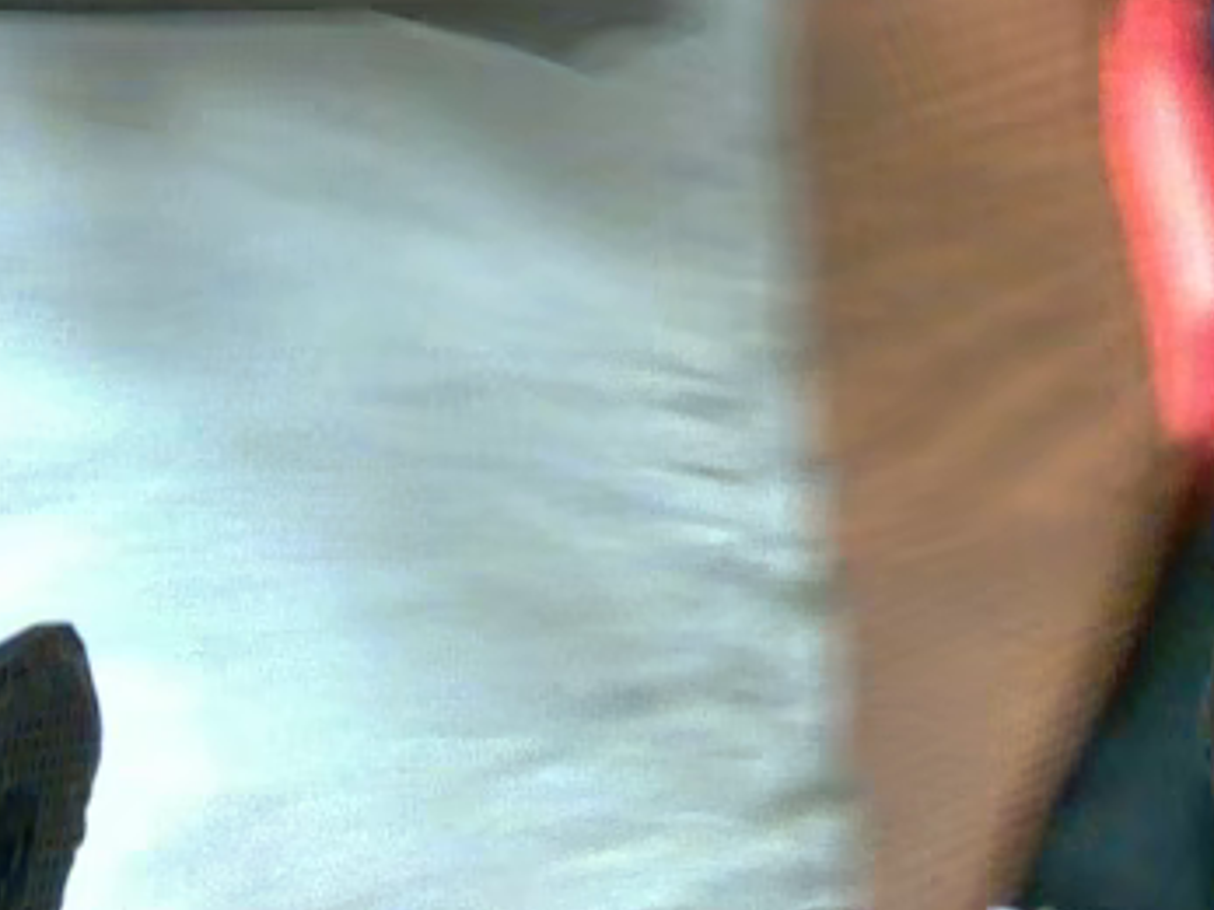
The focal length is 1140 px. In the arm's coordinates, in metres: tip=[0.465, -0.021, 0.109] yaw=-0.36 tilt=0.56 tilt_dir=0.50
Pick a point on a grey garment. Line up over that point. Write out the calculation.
Grey garment: pixel (173, 285)
Spot straight below the gripper: (392, 484)
Error right in the picture: about -0.036 m
Error up in the picture: about 0.037 m
Picture right, in the arm's axes = (cos(yaw), sin(yaw)) = (cos(-0.36), sin(-0.36)) = (0.936, -0.352)
Picture up, in the arm's axes = (-sin(yaw), cos(yaw)) = (0.352, 0.936)
Move = error right * picture right + error up * picture up = -0.036 * (0.936, -0.352) + 0.037 * (0.352, 0.936) = (-0.021, 0.047) m
Target = tip + move = (0.465, -0.021) + (-0.021, 0.047) = (0.444, 0.026) m
Distance to move = sqrt((-0.021)^2 + 0.047^2) = 0.051 m
Lined up before moving (within 0.02 m)? 0.051 >= 0.02, so no
